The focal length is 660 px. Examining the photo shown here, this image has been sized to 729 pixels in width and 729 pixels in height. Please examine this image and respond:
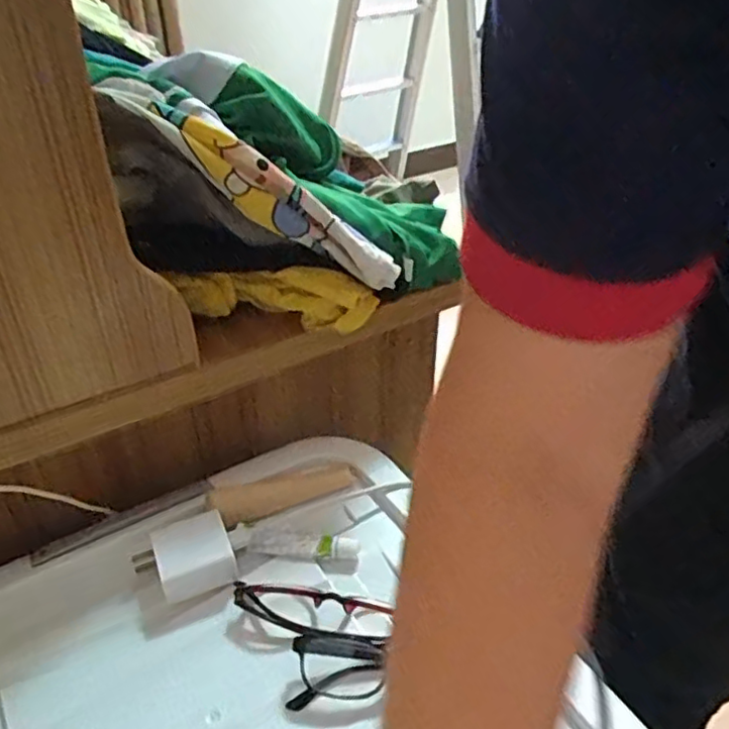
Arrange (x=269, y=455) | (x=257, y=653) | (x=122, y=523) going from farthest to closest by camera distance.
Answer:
(x=269, y=455) → (x=122, y=523) → (x=257, y=653)

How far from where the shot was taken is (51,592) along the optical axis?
1.529 ft

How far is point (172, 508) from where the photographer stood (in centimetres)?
52.6

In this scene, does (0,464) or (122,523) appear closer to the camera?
(0,464)

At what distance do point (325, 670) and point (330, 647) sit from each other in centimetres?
1.6

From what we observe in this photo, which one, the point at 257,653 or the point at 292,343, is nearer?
the point at 257,653

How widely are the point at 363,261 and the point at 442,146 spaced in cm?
207.8

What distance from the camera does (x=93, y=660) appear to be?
43.1cm

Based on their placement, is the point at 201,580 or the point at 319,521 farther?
the point at 319,521

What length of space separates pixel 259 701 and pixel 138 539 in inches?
6.17

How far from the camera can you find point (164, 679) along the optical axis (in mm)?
425

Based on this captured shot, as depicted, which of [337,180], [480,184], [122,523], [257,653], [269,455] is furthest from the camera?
[337,180]

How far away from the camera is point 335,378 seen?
2.193 ft

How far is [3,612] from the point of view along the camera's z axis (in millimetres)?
451

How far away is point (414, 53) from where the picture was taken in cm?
200.9

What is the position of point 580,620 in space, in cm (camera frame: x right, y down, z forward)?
(8.7, 10.3, 27.1)

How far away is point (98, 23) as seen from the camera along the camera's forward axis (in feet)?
3.213

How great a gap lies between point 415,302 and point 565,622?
1.206 ft

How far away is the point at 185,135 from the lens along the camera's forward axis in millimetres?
478

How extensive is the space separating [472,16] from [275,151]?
1.226 metres

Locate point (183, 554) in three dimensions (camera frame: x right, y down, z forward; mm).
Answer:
(-126, 132, 461)

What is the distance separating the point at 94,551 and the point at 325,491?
0.589 ft

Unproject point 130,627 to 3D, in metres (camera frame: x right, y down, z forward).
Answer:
(-0.158, 0.177, 0.450)
